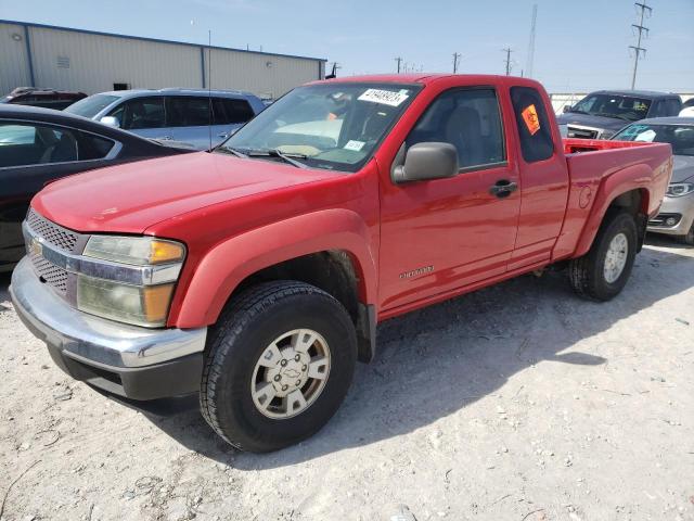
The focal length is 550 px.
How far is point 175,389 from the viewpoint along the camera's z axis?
7.45 ft

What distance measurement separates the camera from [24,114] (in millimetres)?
4520

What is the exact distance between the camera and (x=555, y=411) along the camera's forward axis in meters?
3.09

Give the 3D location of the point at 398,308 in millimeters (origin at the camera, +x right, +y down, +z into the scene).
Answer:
(297, 278, 3197)

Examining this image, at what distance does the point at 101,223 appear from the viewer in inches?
90.5

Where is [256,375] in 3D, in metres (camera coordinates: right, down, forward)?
(-0.41, 0.52, 2.52)

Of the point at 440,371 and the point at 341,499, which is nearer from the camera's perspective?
the point at 341,499

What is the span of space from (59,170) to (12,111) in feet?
1.97

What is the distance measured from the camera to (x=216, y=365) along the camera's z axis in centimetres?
235

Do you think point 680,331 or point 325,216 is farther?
point 680,331

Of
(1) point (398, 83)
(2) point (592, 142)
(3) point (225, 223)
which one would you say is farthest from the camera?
(2) point (592, 142)

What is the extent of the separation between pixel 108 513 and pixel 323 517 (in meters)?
0.88

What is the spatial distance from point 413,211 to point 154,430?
178 cm

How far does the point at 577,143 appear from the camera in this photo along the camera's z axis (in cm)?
555

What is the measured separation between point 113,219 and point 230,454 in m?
1.24

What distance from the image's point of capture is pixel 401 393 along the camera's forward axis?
10.7 feet

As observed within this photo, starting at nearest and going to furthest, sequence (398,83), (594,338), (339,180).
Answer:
(339,180) → (398,83) → (594,338)

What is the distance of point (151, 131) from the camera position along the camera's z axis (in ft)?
27.2

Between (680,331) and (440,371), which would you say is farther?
(680,331)

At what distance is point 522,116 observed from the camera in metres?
3.78

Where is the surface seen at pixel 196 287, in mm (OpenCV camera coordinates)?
(-603, 107, 2227)

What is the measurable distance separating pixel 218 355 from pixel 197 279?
35 cm

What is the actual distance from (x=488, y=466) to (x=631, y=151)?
322cm
